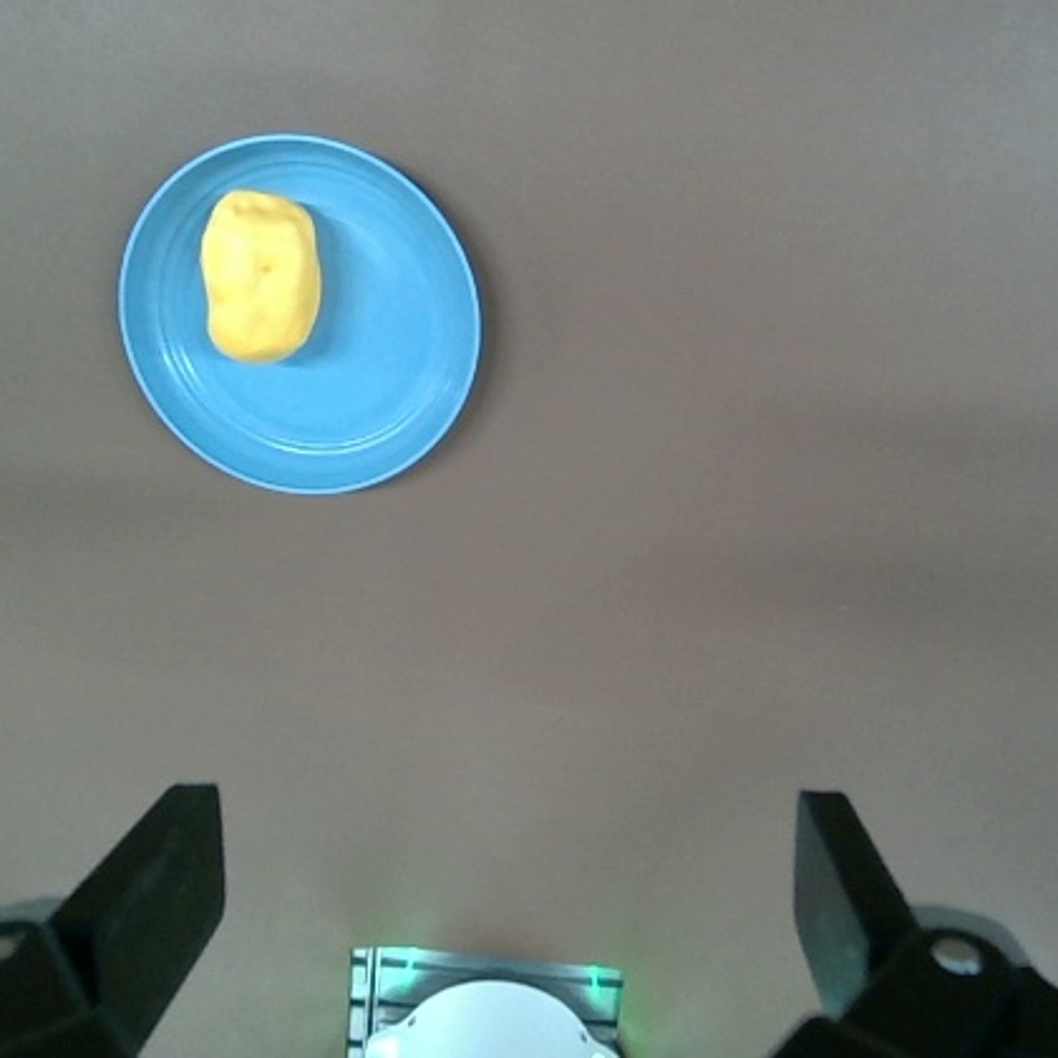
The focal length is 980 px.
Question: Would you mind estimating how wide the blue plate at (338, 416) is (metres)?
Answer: 0.197

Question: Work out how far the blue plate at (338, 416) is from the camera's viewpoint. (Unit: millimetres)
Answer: 567

